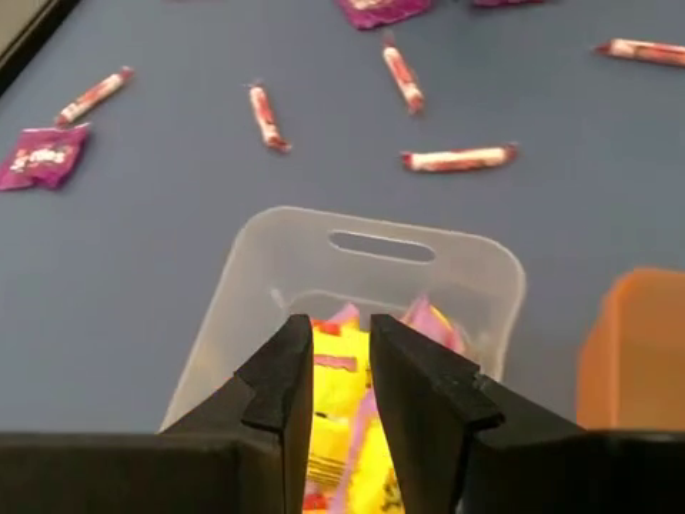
Query: How far to the left or right of where the gripper is pointing is the magenta candy packet near (42, 159) (m)? Count right as positive.
Result: -0.237
Query: What vertical jog, in the tool frame, puts the fingertips in line with the magenta candy packet near (42, 159) (m)? Count up as positive.
Result: 0.001
Query: With 0.2 meters more along my pointing direction, would I still be short of the magenta candy packet near (42, 159)?
Result: Yes.
